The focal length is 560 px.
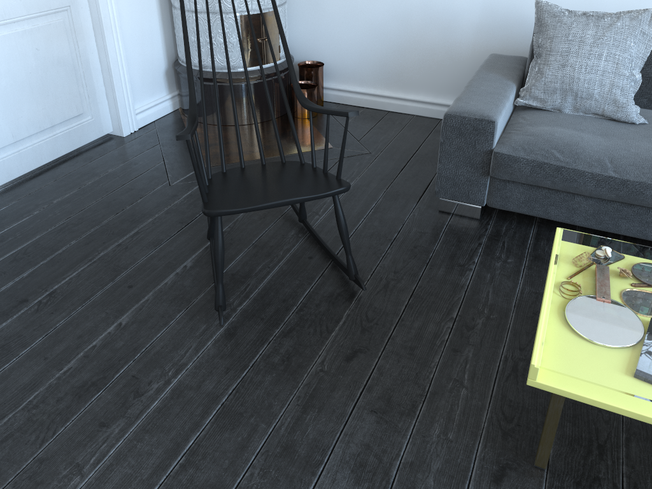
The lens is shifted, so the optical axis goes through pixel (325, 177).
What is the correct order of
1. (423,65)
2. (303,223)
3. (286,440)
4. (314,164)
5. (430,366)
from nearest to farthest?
(286,440), (430,366), (314,164), (303,223), (423,65)

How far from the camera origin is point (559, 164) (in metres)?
2.20

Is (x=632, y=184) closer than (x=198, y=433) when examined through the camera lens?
No

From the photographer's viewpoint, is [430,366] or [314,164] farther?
[314,164]

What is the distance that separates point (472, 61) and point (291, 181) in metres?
1.79

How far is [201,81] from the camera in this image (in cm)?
215

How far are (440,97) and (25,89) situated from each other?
7.64 ft

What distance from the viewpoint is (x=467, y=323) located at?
1897 millimetres

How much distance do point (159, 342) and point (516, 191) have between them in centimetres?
151

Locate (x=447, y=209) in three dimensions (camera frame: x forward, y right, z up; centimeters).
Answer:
(253, 55, -14)

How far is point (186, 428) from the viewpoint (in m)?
1.54

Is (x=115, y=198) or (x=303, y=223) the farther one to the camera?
(x=115, y=198)

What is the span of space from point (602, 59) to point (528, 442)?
5.49ft

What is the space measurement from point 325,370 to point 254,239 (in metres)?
0.78

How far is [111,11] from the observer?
10.0 ft

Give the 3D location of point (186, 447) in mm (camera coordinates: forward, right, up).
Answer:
(1484, -370, -714)

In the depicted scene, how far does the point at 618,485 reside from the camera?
138cm

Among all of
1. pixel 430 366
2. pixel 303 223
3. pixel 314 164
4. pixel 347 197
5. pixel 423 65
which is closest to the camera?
pixel 430 366

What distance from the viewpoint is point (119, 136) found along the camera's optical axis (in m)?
3.34

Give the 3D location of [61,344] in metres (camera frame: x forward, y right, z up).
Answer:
(1.82, -0.86, -0.54)

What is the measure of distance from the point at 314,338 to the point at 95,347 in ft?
2.31

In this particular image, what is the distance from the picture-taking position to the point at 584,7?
2970mm

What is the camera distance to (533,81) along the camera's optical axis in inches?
102
